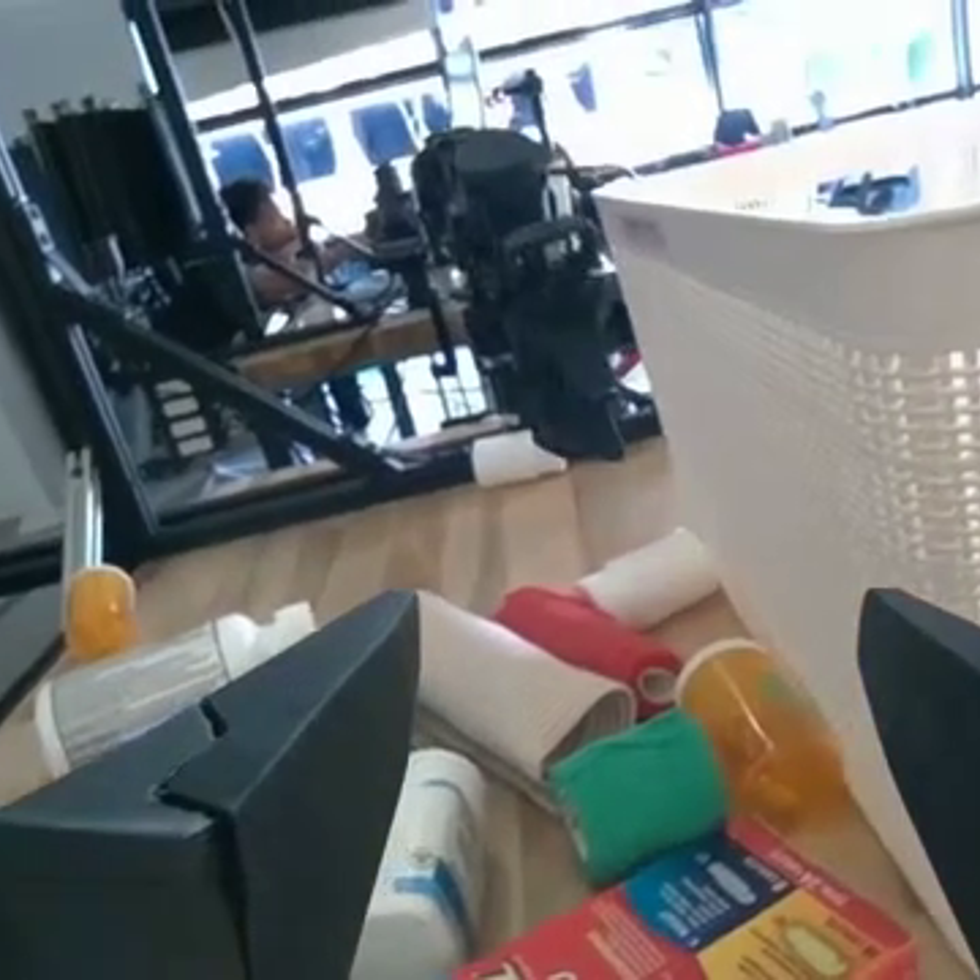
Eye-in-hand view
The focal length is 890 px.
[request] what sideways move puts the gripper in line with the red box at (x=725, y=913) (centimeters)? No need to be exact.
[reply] 3 centimeters right.
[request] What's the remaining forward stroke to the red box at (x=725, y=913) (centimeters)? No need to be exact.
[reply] 10 centimeters.
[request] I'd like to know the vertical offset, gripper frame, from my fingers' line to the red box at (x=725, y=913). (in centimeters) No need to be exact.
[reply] 15 centimeters down.
